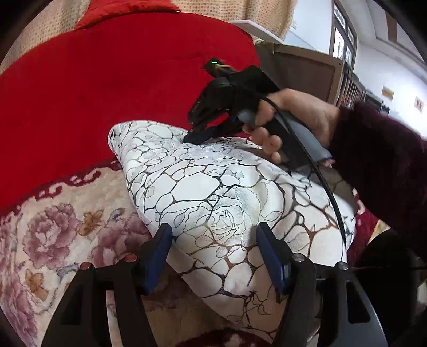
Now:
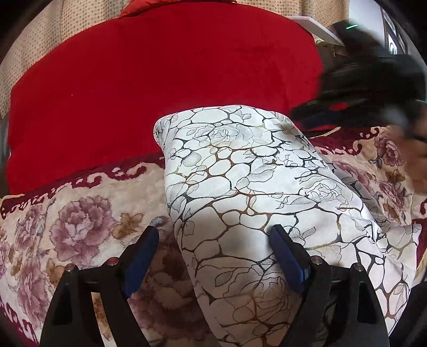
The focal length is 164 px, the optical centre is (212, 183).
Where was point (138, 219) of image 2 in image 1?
[99, 215]
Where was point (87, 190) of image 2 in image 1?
[51, 200]
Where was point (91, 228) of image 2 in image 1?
[59, 232]
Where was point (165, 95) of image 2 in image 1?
[113, 105]
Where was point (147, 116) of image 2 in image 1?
[98, 125]
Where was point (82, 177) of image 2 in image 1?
[44, 190]
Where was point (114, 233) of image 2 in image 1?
[80, 232]
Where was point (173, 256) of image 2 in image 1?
[133, 238]
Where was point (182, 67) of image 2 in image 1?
[128, 77]
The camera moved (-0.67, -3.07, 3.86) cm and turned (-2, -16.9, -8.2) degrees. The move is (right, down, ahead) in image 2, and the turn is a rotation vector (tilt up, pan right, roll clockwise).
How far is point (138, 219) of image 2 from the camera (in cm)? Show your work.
Match in image 1: (99, 215)
Lens distortion: too large to triangulate
Depth ≈ 21.6 cm
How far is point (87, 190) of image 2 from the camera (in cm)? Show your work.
Match in image 1: (51, 200)
Lens distortion: too large to triangulate
Depth ≈ 25.8 cm
